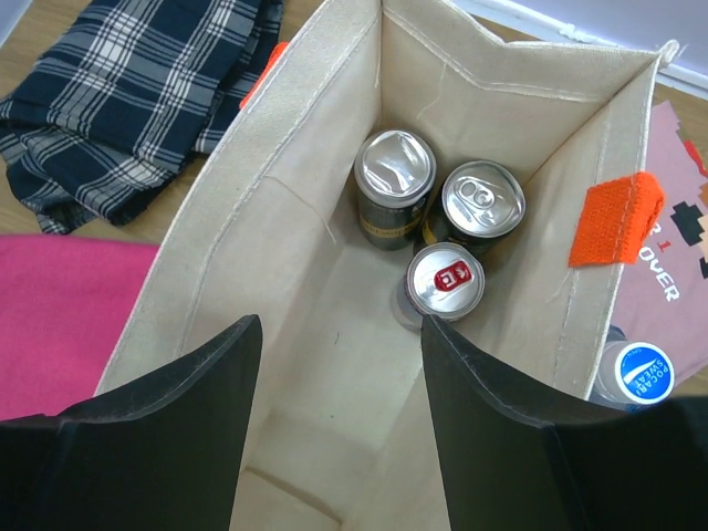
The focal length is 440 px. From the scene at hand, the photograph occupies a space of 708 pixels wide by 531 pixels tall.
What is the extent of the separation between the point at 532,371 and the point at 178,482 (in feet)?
0.54

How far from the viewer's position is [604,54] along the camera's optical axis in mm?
177

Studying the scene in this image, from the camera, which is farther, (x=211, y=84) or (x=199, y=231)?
(x=211, y=84)

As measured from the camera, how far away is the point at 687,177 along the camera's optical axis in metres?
0.42

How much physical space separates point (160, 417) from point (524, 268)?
229mm

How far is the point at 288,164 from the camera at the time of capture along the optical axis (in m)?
0.22

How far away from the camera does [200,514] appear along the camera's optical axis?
0.09 m

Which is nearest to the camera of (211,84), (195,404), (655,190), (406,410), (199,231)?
(195,404)

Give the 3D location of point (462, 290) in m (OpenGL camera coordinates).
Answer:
(0.070, -0.015, -0.288)

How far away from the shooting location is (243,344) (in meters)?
0.13

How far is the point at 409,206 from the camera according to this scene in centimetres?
29.4

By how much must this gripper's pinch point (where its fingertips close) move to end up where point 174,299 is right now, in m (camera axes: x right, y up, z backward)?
(-0.078, 0.005, -0.050)

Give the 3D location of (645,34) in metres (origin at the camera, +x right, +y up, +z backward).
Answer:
(0.308, 0.249, -0.458)

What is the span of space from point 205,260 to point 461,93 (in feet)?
0.52

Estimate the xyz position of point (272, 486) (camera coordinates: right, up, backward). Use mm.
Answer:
(-74, -193, -381)

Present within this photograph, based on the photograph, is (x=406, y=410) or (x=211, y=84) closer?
(x=406, y=410)

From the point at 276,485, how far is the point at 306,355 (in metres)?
0.12

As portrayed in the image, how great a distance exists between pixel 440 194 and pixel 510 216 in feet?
0.16

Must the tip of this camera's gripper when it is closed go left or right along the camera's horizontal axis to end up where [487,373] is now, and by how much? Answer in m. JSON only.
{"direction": "right", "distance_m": 0.034}

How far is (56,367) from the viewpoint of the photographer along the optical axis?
1.249ft

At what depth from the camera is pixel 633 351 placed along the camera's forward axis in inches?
8.16

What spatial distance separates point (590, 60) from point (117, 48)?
431 mm

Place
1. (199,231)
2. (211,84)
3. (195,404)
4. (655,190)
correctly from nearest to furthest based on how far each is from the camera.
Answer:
(195,404)
(655,190)
(199,231)
(211,84)

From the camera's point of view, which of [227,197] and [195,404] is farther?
[227,197]

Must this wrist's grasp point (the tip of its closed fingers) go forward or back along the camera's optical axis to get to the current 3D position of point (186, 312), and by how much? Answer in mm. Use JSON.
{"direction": "forward", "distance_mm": 58}

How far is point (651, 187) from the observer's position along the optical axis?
166 millimetres

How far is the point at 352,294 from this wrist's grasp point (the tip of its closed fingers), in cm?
27.1
